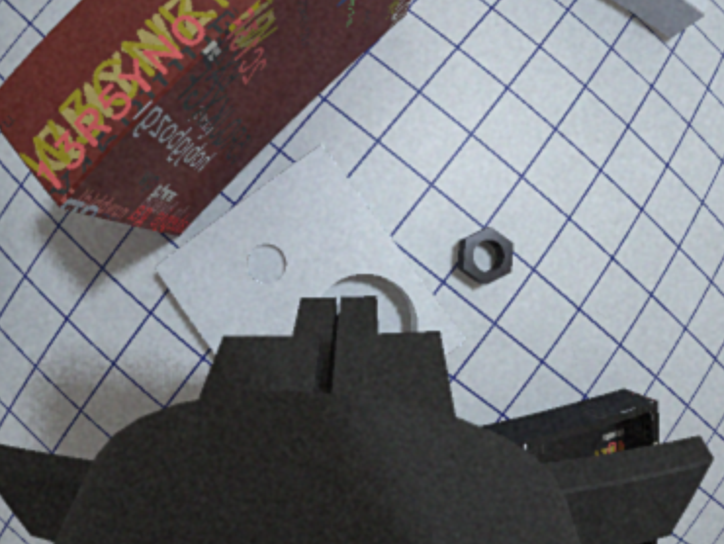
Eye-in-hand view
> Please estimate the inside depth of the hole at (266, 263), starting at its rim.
Approx. 3mm
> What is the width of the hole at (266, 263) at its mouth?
Approx. 14mm
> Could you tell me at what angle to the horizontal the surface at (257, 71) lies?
Approx. 90°
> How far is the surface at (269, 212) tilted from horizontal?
Approx. 0°
